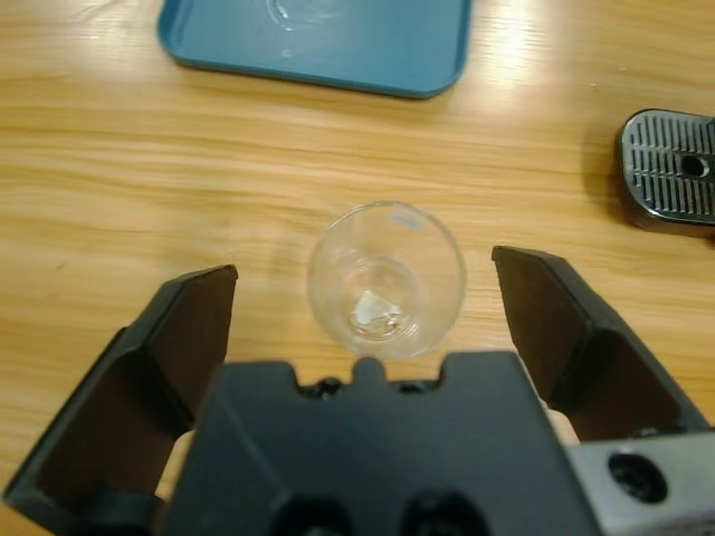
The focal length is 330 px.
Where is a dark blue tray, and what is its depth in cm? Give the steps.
Position in the image: (396, 47)
Opposite edges: (165, 49), (466, 49)
Span in the image = 466 - 165 = 301 px
Physical span ≈ 23.0 cm
Distance from the camera = focal length × physical span / span in the image = 330 × 23.0 / 301 = 25.2 cm
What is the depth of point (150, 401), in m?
0.077
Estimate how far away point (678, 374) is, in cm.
22.5
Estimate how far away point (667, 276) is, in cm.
23.6
